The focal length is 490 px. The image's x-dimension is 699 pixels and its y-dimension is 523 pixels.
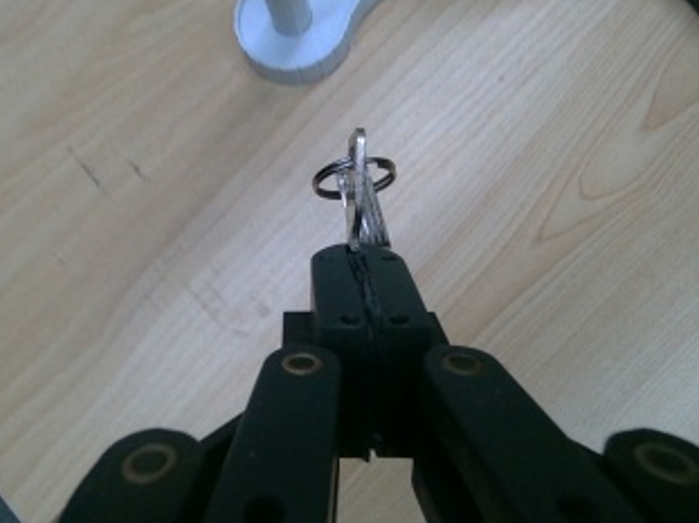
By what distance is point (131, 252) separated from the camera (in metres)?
0.238

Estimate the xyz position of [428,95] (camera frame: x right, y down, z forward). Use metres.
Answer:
(0.038, -0.081, 0.241)

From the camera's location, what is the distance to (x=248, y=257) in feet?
0.774

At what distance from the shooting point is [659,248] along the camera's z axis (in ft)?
0.753

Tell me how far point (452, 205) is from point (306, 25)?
0.365 ft

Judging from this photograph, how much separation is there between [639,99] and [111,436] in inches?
11.75

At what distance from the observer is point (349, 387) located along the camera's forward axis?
8.2 cm

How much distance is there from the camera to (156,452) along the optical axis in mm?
56

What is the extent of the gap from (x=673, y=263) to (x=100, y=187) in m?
0.276

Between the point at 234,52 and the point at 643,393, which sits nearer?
the point at 643,393

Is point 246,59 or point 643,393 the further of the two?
point 246,59

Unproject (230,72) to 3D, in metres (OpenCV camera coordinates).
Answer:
(-0.062, -0.098, 0.246)

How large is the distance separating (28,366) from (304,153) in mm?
179

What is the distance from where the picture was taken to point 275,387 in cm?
6.8

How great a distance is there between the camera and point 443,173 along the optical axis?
23.6 centimetres

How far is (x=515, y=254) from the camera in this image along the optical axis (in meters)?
0.231
